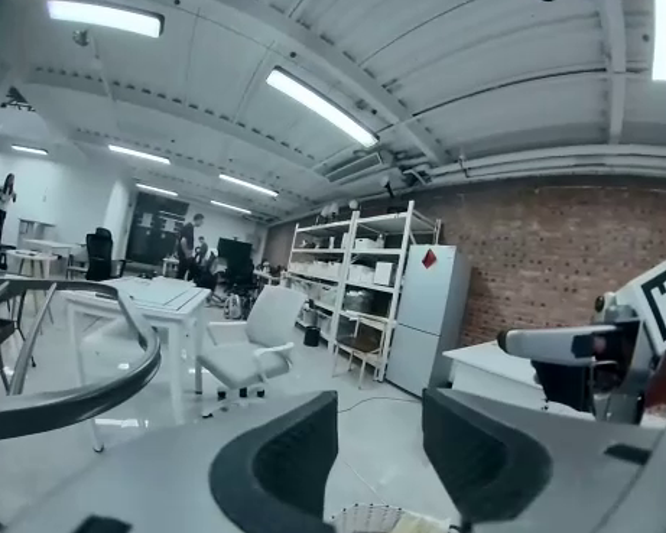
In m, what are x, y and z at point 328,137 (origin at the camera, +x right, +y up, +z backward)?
(-0.116, 1.831, -2.920)

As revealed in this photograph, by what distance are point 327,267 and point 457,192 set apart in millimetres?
2181

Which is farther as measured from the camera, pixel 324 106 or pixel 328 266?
pixel 328 266

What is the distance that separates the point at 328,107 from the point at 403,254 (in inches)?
64.53

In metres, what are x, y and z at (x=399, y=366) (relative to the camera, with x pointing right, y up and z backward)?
(0.664, -1.043, -2.043)

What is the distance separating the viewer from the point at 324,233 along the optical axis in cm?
416.6

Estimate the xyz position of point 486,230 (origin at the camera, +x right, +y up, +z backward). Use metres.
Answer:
(1.734, 0.451, -2.100)

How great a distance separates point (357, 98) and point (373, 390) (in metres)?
3.060

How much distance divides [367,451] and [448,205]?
282.9 centimetres

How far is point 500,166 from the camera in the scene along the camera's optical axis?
5.816ft

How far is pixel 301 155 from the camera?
3.532 metres

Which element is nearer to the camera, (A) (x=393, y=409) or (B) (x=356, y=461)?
(B) (x=356, y=461)

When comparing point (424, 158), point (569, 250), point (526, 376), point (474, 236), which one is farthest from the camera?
point (424, 158)

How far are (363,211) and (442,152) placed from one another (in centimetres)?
183.6

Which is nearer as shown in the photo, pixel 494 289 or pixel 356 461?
pixel 356 461

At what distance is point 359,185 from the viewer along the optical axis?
3.737m

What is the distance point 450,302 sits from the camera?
6.006 ft

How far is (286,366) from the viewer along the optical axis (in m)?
1.379

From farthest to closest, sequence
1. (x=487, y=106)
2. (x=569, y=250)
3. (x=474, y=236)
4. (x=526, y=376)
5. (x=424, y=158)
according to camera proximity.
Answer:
(x=424, y=158), (x=474, y=236), (x=487, y=106), (x=569, y=250), (x=526, y=376)

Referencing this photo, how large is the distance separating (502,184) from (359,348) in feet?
8.203

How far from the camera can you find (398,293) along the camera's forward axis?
2.210 m

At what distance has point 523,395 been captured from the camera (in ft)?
2.083

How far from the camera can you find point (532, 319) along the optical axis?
1.521m
